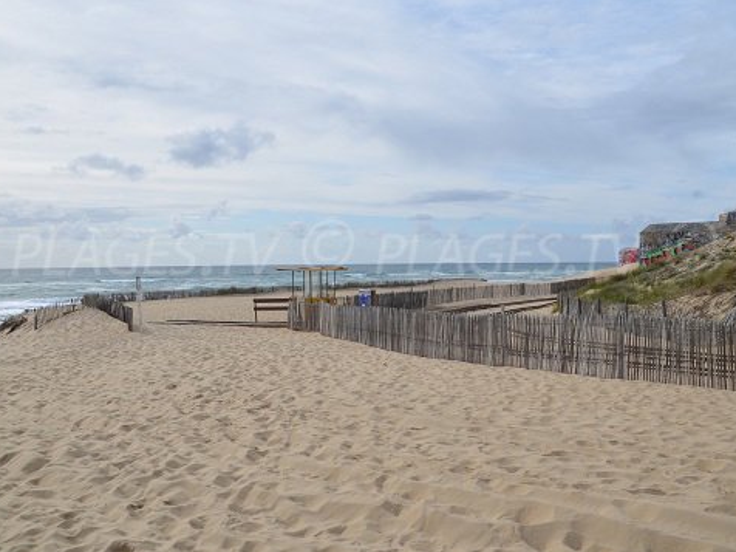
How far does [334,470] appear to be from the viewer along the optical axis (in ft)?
17.2

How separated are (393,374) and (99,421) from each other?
4169 millimetres

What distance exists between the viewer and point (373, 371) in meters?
9.97

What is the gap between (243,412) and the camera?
741 cm

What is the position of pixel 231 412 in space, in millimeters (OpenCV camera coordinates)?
(-1562, 1555, 7438)

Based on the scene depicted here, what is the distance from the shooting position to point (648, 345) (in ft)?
29.2

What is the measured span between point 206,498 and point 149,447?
1.61 m

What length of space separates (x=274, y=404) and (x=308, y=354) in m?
4.16

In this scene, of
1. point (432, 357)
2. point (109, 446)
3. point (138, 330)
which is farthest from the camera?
point (138, 330)

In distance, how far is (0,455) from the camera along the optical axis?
19.9 ft

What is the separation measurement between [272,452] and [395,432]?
1.22 m

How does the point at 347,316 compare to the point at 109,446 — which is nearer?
the point at 109,446

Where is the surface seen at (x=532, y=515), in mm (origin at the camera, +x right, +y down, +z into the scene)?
(1059, 1543, 4173)

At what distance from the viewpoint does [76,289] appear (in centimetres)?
5928

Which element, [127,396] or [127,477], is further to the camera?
[127,396]

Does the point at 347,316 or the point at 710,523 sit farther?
the point at 347,316

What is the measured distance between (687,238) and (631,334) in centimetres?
2073

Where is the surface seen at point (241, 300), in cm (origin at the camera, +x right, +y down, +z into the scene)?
(-676, 134, 3498)

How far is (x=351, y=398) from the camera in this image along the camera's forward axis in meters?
8.00

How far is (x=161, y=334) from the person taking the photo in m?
16.7

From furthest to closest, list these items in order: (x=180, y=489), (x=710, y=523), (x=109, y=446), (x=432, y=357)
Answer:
(x=432, y=357) → (x=109, y=446) → (x=180, y=489) → (x=710, y=523)

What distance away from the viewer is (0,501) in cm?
494

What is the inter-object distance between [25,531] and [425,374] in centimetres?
621
